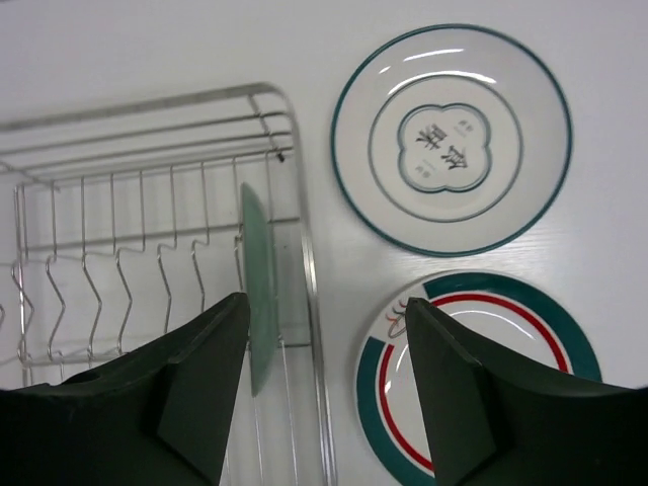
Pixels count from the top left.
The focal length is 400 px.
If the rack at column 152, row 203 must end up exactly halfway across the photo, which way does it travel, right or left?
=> right
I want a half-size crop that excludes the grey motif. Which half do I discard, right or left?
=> right
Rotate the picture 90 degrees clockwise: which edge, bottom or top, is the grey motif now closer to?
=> bottom
